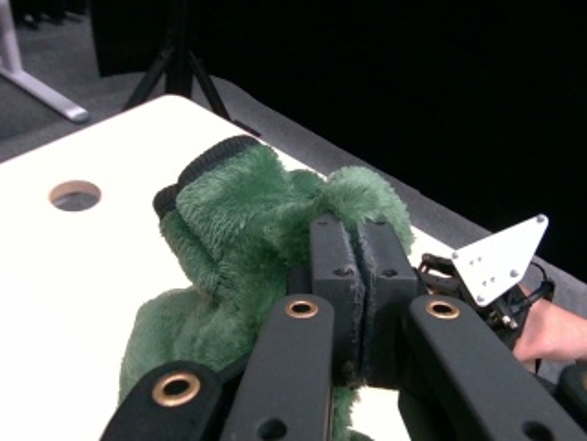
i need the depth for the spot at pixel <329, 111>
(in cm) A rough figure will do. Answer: 140 centimetres.
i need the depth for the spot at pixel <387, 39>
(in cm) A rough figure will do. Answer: 115 centimetres.
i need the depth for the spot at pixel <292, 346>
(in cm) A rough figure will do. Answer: 6 centimetres.
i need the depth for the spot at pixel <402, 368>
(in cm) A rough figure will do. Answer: 8 centimetres.
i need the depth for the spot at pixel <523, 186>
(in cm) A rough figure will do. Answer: 112 centimetres.
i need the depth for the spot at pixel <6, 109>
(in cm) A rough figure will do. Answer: 150 centimetres.
